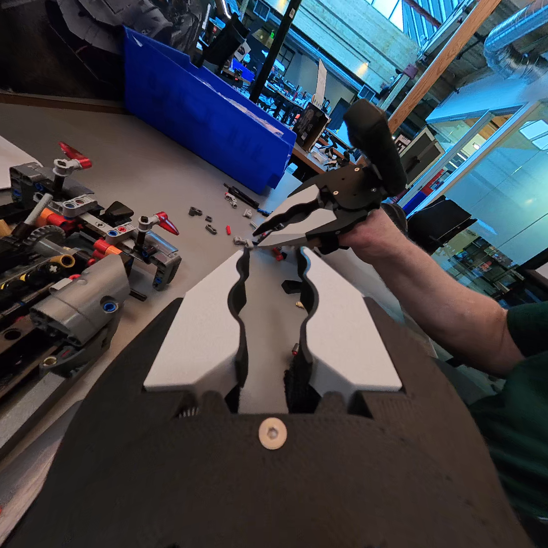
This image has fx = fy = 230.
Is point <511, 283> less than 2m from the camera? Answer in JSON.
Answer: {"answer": false}
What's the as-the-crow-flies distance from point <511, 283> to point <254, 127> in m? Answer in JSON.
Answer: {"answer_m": 4.31}
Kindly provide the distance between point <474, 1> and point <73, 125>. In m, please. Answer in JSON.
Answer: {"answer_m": 5.76}
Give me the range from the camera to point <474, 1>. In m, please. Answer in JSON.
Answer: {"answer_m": 3.32}
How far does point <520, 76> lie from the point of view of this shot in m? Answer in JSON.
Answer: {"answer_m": 3.24}
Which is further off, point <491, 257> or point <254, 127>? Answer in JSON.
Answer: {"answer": "point <491, 257>"}
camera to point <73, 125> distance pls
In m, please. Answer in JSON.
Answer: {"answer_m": 0.28}
